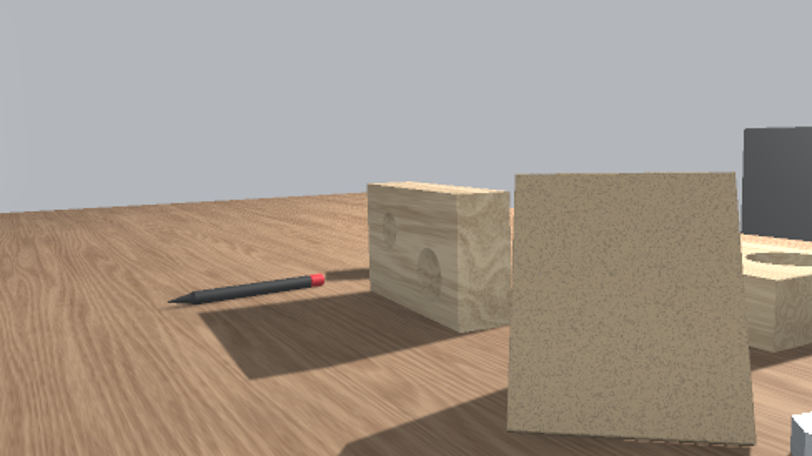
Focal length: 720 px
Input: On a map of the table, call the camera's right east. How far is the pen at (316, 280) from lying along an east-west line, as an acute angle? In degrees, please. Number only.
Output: 35
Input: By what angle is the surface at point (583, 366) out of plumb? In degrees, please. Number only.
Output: 27
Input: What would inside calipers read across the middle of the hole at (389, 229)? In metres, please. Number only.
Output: 0.025
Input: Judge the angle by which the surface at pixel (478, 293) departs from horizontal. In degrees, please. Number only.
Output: 90
